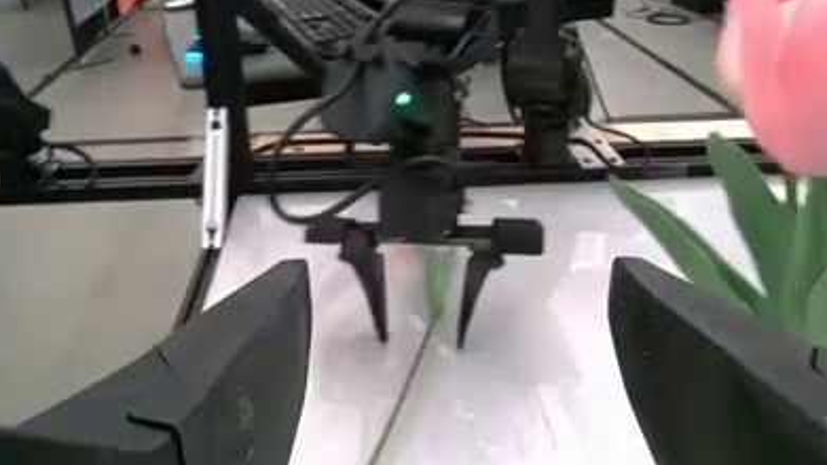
Suppose you drive the end effector forward by 0.07 metres. Would you still come up short of the pink bloom seen at (819, 45)? (Y/N)
N
The pink bloom seen at (819, 45) is to the right of the end effector, true? (Y/N)
Y
Which way, up or down in its own camera frame, should the end effector shift to point directly at the pink bloom seen at (819, 45)?
up
